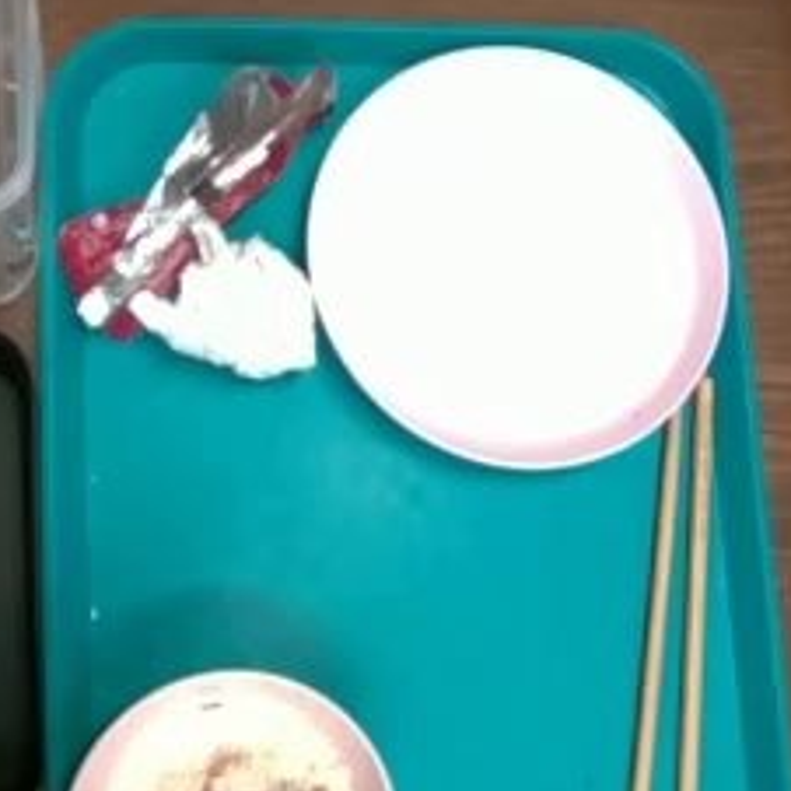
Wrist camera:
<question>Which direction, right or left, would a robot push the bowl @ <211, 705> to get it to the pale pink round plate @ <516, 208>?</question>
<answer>Right</answer>
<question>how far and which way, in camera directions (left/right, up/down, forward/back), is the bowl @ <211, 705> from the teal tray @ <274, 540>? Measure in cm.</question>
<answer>1.9 centimeters left; 5.7 centimeters down; 4.7 centimeters back</answer>
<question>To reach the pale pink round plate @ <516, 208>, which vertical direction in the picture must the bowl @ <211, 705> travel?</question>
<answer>Up</answer>
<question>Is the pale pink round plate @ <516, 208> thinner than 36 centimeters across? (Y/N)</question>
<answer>Y</answer>
